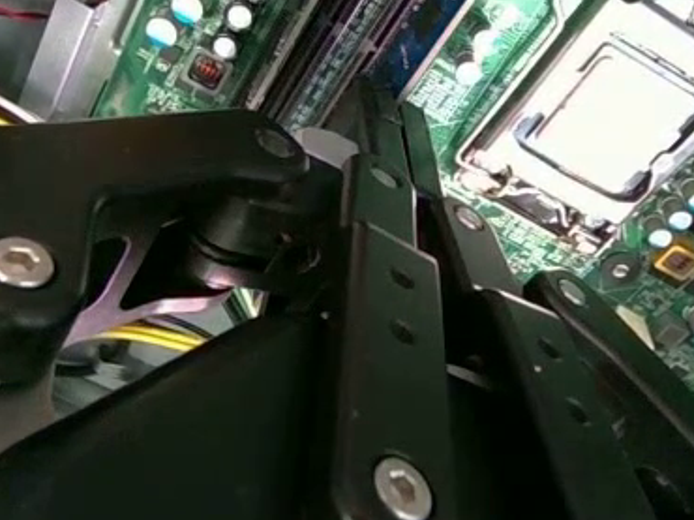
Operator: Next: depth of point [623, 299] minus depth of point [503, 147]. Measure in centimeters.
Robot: 3.4cm.
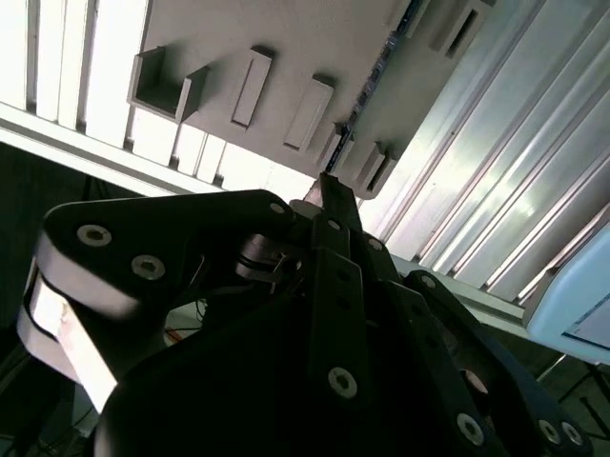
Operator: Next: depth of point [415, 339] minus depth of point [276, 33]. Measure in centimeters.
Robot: -17.5cm.
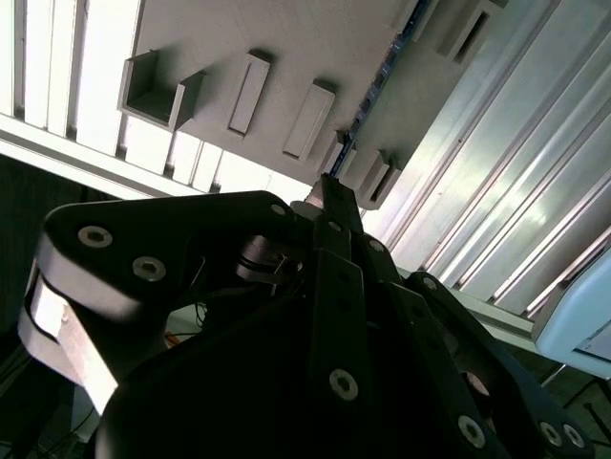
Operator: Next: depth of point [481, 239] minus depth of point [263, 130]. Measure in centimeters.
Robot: 4.7cm.
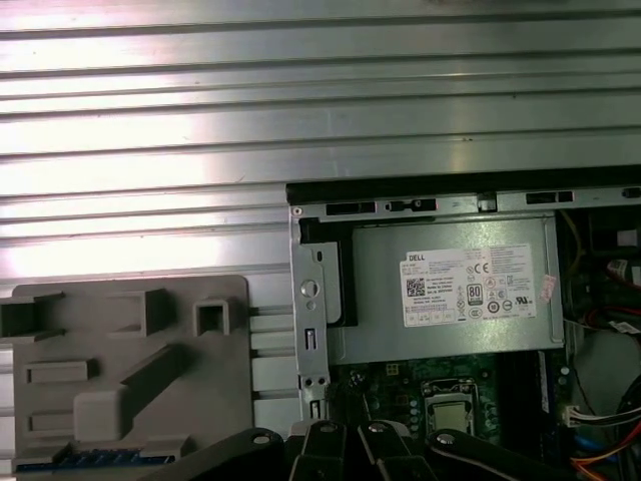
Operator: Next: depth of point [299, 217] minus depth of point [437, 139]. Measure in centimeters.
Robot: -17.5cm.
